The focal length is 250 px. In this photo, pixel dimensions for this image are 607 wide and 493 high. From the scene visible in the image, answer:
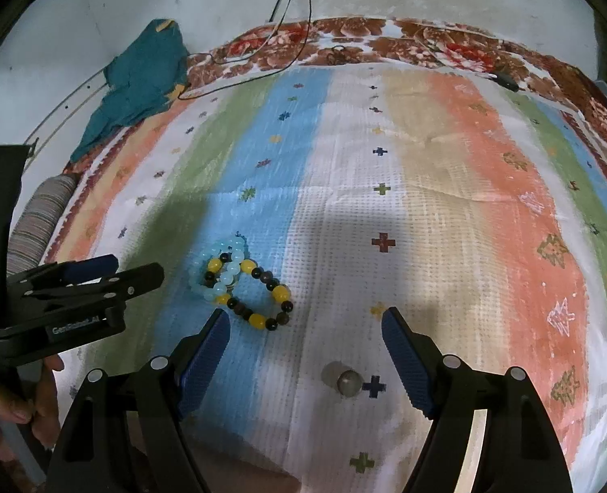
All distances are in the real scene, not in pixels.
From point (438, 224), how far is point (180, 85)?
31.50 inches

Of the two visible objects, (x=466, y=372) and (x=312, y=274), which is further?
(x=312, y=274)

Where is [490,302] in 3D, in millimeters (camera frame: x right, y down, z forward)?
(149, 44, 154)

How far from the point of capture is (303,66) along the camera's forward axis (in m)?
0.48

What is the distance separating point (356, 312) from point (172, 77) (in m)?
0.85

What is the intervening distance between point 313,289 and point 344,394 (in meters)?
0.09

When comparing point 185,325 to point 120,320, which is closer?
point 120,320

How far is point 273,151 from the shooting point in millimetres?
306

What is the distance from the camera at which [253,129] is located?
349 millimetres

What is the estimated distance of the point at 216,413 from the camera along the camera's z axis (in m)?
0.15

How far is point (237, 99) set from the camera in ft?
1.41

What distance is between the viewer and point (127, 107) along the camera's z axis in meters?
0.54

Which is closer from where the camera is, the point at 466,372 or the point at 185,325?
the point at 466,372

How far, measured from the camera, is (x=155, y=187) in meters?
0.32

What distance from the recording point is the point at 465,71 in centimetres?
38.4

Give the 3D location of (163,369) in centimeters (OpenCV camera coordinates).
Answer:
(-4.7, 4.0, 6.5)

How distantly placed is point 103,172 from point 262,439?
0.63 meters
